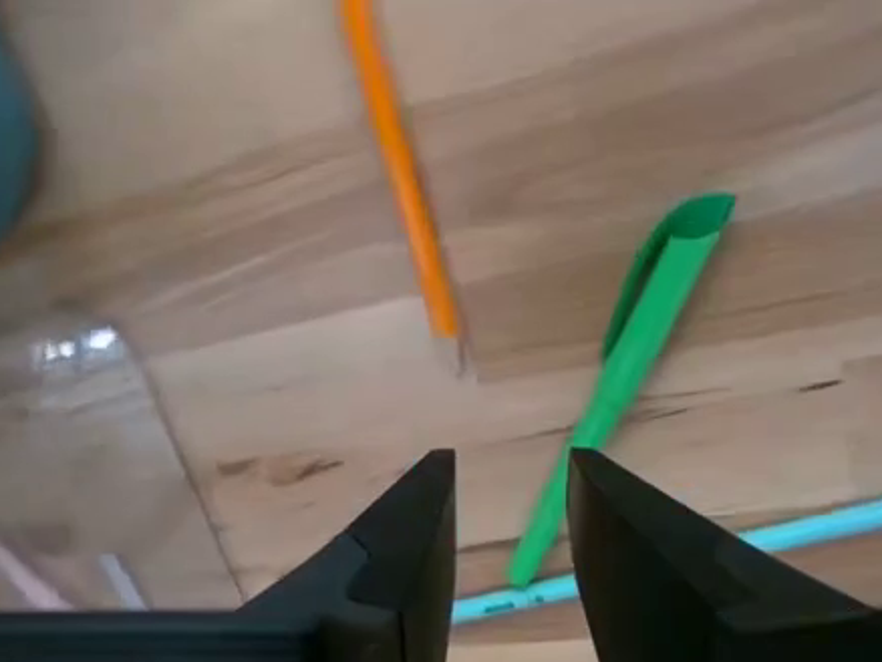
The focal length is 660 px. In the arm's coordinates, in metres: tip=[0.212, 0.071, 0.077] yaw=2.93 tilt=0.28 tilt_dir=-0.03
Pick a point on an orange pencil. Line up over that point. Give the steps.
Orange pencil: at (385, 111)
Where the gripper would land: (580, 306)
Error right in the picture ~ -0.057 m
Error up in the picture ~ 0.052 m
Picture right, in the arm's axes = (cos(yaw), sin(yaw)) = (cos(2.93), sin(2.93)) = (-0.978, 0.210)
Picture up, in the arm's axes = (-sin(yaw), cos(yaw)) = (-0.210, -0.978)
Move = error right * picture right + error up * picture up = -0.057 * (-0.978, 0.210) + 0.052 * (-0.210, -0.978) = (0.045, -0.063) m
Target = tip + move = (0.212, 0.071) + (0.045, -0.063) = (0.257, 0.008) m
Length of the move = sqrt(0.045**2 + (-0.063)**2) = 0.077 m
Lined up to begin with (within 0.02 m)? 0.077 >= 0.02, so no
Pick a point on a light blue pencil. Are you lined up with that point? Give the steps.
Light blue pencil: at (858, 520)
Where the gripper would land: (580, 306)
Error right in the picture ~ 0.086 m
Error up in the picture ~ -0.056 m
Picture right, in the arm's axes = (cos(yaw), sin(yaw)) = (cos(2.93), sin(2.93)) = (-0.978, 0.210)
Picture up, in the arm's axes = (-sin(yaw), cos(yaw)) = (-0.210, -0.978)
Move = error right * picture right + error up * picture up = 0.086 * (-0.978, 0.210) + (-0.056) * (-0.210, -0.978) = (-0.072, 0.073) m
Target = tip + move = (0.212, 0.071) + (-0.072, 0.073) = (0.140, 0.144) m
Length of the move = sqrt((-0.072)**2 + 0.073**2) = 0.103 m
Lined up (within 0.02 m)? 0.103 >= 0.02, so no
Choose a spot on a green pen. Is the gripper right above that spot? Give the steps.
Green pen: at (675, 252)
Where the gripper would land: (580, 306)
Error right in the picture ~ 0.023 m
Error up in the picture ~ 0.019 m
Picture right, in the arm's axes = (cos(yaw), sin(yaw)) = (cos(2.93), sin(2.93)) = (-0.978, 0.210)
Picture up, in the arm's axes = (-sin(yaw), cos(yaw)) = (-0.210, -0.978)
Move = error right * picture right + error up * picture up = 0.023 * (-0.978, 0.210) + 0.019 * (-0.210, -0.978) = (-0.026, -0.014) m
Target = tip + move = (0.212, 0.071) + (-0.026, -0.014) = (0.186, 0.057) m
Length of the move = sqrt((-0.026)**2 + (-0.014)**2) = 0.030 m
Lined up (within 0.02 m)? 0.030 >= 0.02, so no
